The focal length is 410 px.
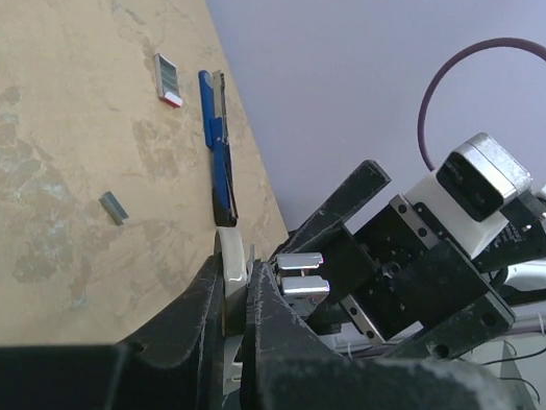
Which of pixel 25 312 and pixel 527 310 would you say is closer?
pixel 25 312

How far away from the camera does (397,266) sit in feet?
0.950

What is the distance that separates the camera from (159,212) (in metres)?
0.497

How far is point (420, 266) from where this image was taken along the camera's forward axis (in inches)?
10.49

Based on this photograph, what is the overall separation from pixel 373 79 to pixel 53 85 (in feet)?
1.915

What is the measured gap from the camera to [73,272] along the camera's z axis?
0.357m

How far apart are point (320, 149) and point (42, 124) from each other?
0.577 m

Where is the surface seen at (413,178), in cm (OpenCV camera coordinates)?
(27.7, -5.2, 81.0)

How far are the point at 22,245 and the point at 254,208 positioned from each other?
1.565 ft

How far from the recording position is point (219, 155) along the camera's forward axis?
0.641m

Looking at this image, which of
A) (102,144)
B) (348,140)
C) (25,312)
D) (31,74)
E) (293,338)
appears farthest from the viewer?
(348,140)

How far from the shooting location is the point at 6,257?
30.5 centimetres

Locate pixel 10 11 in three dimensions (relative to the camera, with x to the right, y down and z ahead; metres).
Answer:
(-0.245, -0.180, 0.367)

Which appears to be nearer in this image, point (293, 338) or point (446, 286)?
point (293, 338)

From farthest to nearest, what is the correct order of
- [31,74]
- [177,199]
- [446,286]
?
[177,199], [31,74], [446,286]

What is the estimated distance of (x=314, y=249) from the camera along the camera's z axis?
278 millimetres

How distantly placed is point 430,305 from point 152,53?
0.502 meters

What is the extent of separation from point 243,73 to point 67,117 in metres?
0.519

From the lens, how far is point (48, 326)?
1.057 ft

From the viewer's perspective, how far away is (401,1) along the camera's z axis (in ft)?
2.428

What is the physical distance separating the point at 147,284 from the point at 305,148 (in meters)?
0.509

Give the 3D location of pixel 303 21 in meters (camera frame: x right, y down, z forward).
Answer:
(0.061, -0.364, 0.798)

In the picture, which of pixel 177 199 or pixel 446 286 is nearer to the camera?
pixel 446 286
